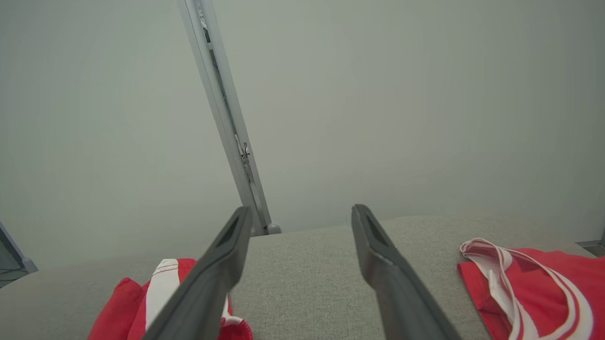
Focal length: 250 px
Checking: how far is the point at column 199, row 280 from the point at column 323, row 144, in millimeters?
607
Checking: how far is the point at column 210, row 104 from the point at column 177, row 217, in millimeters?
376
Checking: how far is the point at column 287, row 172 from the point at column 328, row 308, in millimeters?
464
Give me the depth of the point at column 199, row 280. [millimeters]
70
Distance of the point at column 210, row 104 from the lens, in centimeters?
64.8
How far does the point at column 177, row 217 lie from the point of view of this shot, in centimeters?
76.7
